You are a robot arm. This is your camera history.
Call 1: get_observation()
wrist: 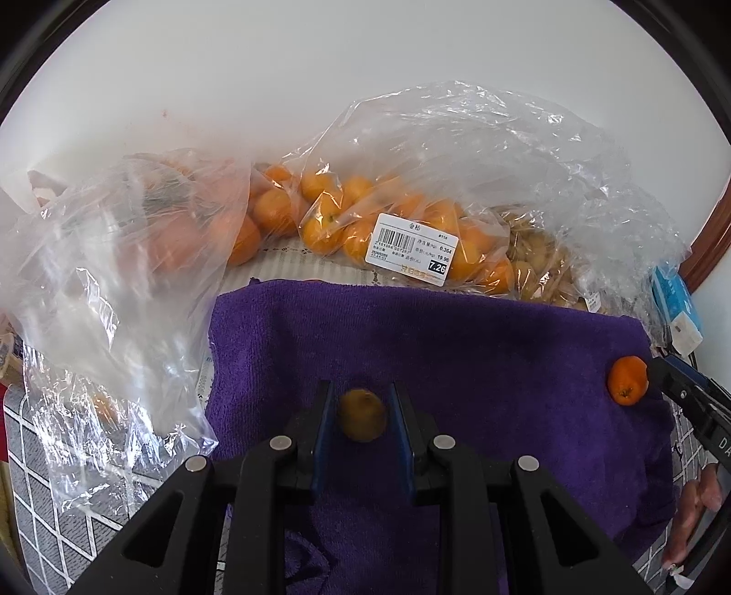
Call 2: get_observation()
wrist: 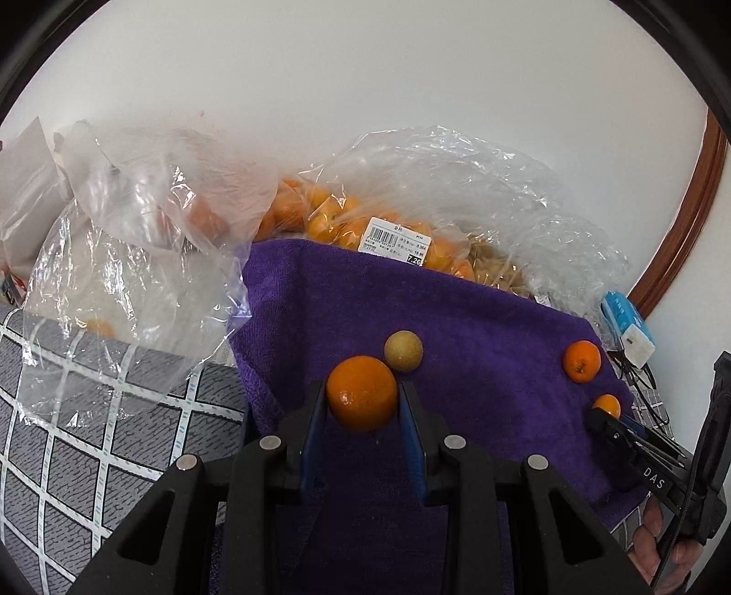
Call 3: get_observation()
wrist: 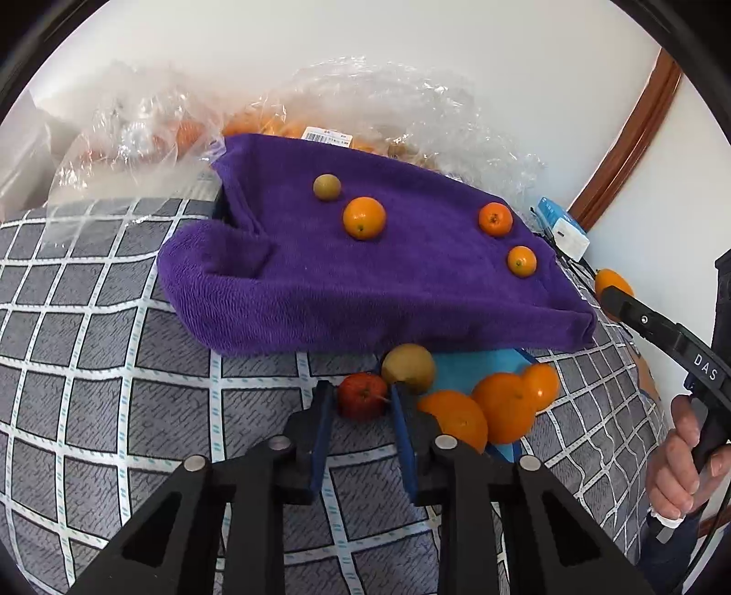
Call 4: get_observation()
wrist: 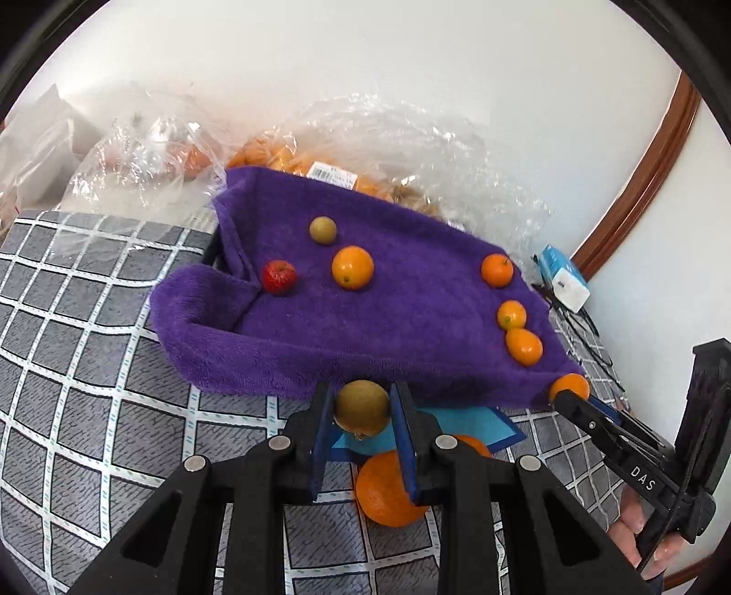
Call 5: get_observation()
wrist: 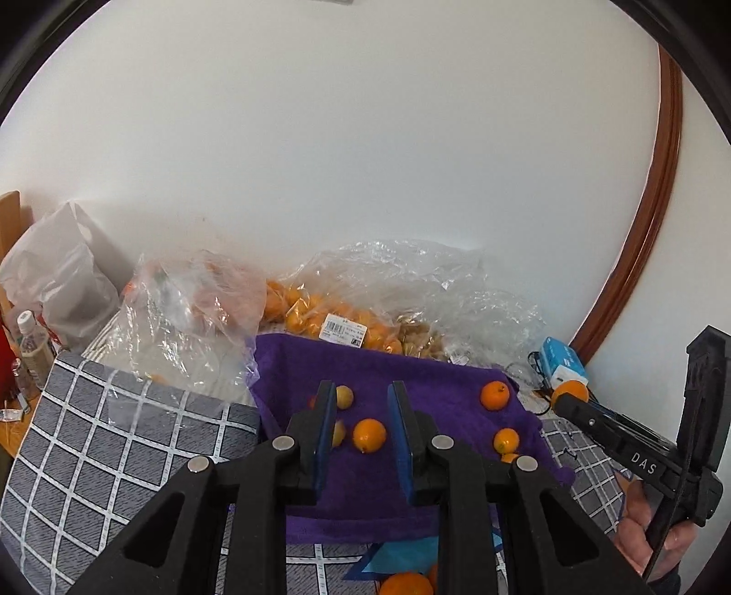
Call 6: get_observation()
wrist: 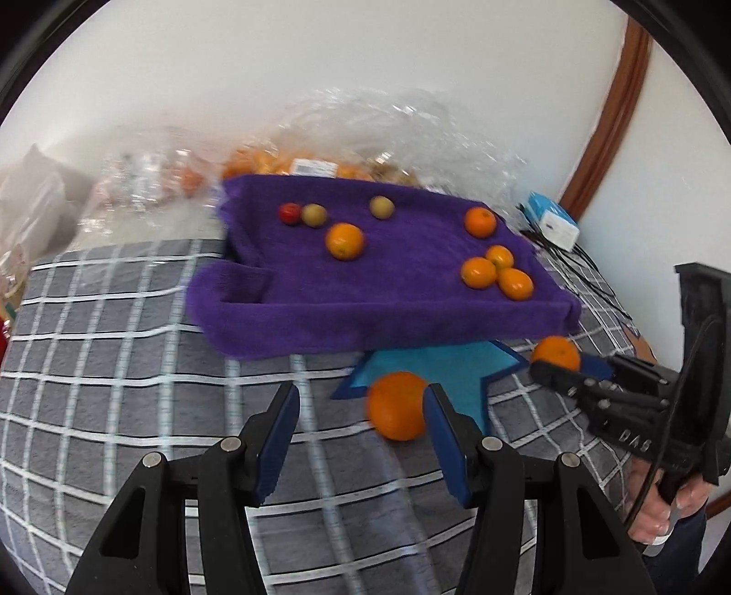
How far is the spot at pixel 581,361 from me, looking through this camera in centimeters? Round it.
16 centimetres
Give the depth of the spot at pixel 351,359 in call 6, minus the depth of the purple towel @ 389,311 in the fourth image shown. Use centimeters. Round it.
-3 centimetres
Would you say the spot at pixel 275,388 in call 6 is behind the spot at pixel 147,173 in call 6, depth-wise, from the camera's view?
no
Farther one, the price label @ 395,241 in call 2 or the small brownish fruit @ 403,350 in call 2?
the price label
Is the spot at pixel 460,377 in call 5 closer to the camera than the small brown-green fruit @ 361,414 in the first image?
no
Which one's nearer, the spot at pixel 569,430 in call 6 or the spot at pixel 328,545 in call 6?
the spot at pixel 328,545 in call 6
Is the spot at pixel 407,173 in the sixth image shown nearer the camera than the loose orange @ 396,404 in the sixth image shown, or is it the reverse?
the loose orange @ 396,404 in the sixth image shown
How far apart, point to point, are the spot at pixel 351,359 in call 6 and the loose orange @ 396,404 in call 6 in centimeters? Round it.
5 centimetres
